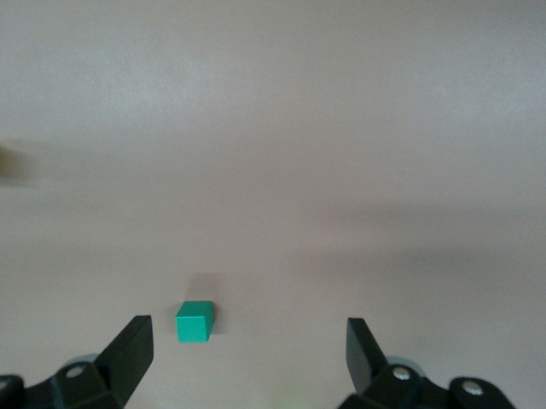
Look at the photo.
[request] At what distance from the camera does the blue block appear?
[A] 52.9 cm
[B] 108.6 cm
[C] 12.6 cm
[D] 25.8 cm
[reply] A
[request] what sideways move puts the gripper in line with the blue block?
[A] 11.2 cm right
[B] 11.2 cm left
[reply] B
